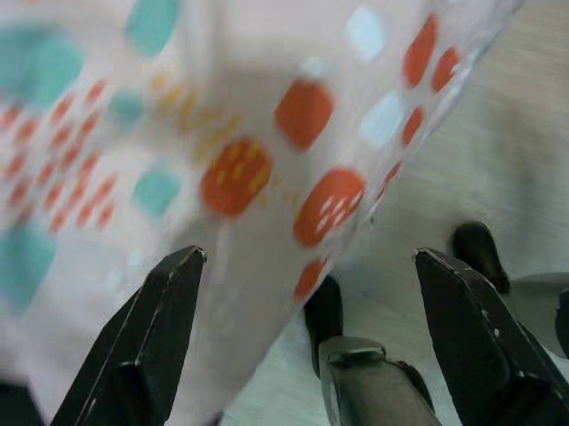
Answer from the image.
dotted cover pixel: (230, 151)
